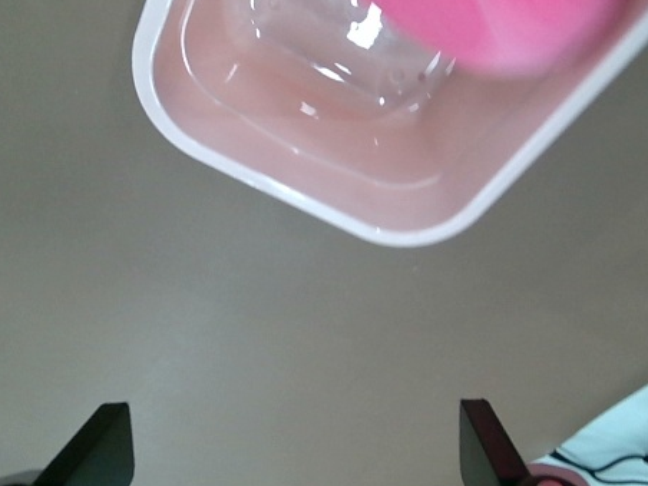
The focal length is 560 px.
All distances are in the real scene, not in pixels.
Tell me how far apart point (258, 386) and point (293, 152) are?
0.450 meters

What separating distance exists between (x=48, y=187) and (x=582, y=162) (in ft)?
1.682

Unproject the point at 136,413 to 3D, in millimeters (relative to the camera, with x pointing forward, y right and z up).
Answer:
(812, -268, -243)

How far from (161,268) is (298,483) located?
0.483 meters

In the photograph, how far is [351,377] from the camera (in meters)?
0.719

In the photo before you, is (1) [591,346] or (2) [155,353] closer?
(1) [591,346]

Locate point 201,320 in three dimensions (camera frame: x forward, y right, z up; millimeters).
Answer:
(669, -146, -91)

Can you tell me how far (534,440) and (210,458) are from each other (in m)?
0.482

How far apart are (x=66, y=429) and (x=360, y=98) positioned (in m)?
0.704

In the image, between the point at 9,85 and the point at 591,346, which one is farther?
the point at 591,346

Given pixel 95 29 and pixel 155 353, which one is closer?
pixel 95 29

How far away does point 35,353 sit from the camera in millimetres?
738

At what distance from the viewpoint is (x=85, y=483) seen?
0.411 ft

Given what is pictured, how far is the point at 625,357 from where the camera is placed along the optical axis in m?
0.655

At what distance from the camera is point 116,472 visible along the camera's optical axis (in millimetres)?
144

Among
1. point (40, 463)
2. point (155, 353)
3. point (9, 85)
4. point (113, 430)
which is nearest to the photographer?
point (113, 430)

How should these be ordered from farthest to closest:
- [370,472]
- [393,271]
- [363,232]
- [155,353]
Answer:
1. [370,472]
2. [155,353]
3. [393,271]
4. [363,232]

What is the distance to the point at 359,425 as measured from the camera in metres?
0.788

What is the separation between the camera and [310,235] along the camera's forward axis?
22.45 inches

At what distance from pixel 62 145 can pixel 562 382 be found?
2.060 feet

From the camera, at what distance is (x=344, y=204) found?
37.4 centimetres

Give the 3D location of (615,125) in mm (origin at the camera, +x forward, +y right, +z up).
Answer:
(463, 250, 101)

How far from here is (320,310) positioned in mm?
641
